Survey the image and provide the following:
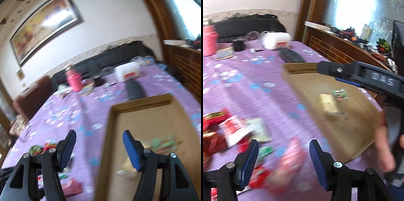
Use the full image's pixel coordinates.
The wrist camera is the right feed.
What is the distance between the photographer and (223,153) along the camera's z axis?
146mm

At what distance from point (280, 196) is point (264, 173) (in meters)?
0.045

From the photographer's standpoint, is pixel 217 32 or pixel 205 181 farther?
pixel 217 32

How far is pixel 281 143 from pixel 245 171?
0.449ft

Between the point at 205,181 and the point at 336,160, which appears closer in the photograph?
the point at 205,181

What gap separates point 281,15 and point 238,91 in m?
1.745

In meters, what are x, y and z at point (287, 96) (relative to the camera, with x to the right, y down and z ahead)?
(-0.039, -0.011, 0.292)

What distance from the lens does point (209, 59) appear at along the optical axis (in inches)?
13.82

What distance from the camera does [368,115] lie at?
12.97 inches

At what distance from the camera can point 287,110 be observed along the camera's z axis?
0.814 ft

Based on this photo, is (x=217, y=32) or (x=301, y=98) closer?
(x=301, y=98)

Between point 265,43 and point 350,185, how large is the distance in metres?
0.581

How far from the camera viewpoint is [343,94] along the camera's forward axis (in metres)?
0.333

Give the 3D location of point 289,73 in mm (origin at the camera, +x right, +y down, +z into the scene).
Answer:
(-41, -87, 366)

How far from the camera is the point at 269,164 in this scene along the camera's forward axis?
160 mm

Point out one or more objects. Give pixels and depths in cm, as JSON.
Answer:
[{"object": "wooden cabinet", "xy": [342, 48], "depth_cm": 98.6}, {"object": "shallow cardboard box", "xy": [357, 128], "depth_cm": 27.2}, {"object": "purple flowered tablecloth", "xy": [224, 90], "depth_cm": 24.5}, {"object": "white container", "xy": [277, 39], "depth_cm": 46.9}, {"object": "green packet", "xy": [340, 94], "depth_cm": 32.7}, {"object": "blurred pink packet", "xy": [291, 160], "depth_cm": 15.7}]

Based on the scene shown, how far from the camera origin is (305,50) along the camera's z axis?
1.924ft

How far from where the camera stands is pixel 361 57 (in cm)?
86.5
